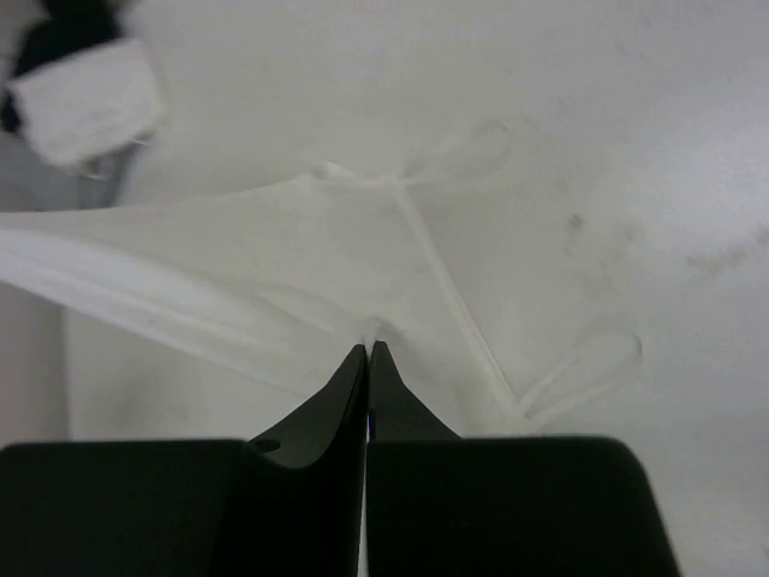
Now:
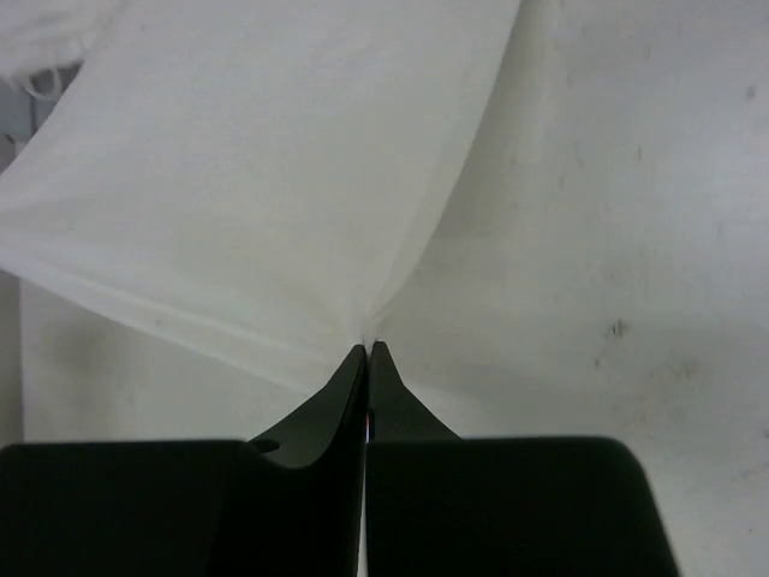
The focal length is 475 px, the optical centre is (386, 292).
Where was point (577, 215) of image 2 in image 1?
[531, 155]
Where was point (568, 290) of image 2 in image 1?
[536, 207]
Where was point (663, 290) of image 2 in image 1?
[599, 187]
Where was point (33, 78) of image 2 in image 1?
[90, 163]
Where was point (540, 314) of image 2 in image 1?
[520, 229]
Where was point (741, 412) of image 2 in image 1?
[669, 251]
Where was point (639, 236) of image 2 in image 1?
[575, 157]
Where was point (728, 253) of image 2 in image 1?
[633, 150]
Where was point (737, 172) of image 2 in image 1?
[625, 100]
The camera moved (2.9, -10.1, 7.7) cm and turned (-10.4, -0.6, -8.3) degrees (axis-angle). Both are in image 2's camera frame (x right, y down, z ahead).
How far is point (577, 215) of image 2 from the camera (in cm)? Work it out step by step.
Match in image 1: (531, 155)
Lens distortion: small
Corrected for the turn = (531, 155) rotated by (10.4, 0.6, 8.3) degrees = (573, 80)
Disparity in y = 80 − 215 = -135 px
Pixels from centre = 80 − 292 = -212 px
Depth = (focal length × move down − pixels from centre × move ahead) / disparity = (475 × (-10.1) − (-212) × 7.7) / (-135) = (-4797.5 − (-1632.4)) / (-135) = -3165.1 / (-135) = 23.4 cm
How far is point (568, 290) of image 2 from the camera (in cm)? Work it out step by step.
Match in image 1: (536, 207)
Lens distortion: small
Corrected for the turn = (536, 207) rotated by (10.4, 0.6, 8.3) degrees = (566, 139)
Disparity in y = 139 − 290 = -151 px
Pixels from centre = 139 − 292 = -153 px
Depth = (focal length × move down − pixels from centre × move ahead) / disparity = (475 × (-10.1) − (-153) × 7.7) / (-151) = (-4797.5 − (-1178.1)) / (-151) = -3619.4 / (-151) = 24.0 cm
